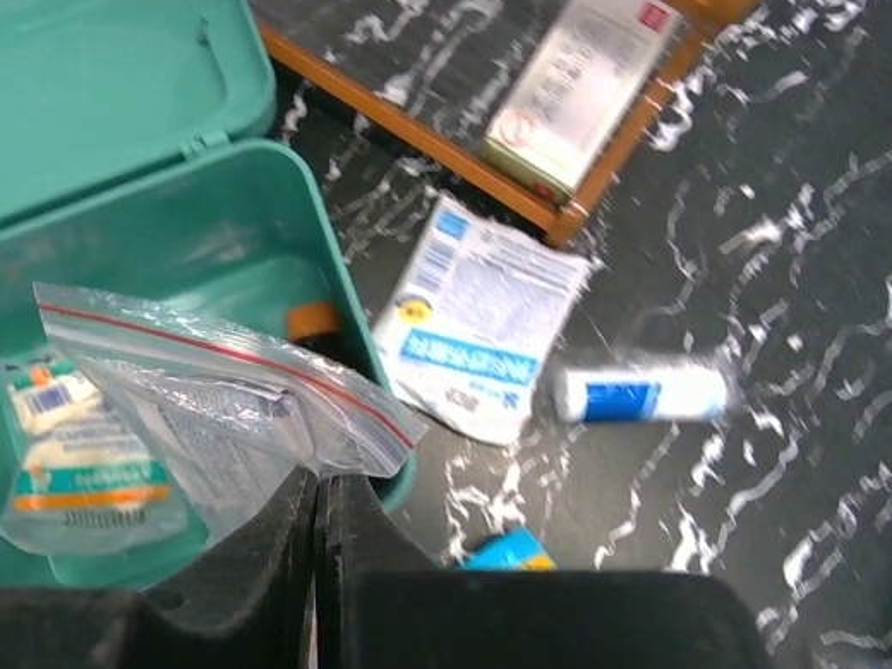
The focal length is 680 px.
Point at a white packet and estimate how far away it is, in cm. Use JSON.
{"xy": [484, 297], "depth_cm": 36.3}
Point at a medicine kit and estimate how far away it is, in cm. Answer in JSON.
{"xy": [16, 134], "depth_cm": 31.1}
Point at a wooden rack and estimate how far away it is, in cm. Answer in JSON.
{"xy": [712, 4], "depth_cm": 22.8}
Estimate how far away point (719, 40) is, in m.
0.393
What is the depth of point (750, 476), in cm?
36.8
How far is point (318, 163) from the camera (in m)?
0.395
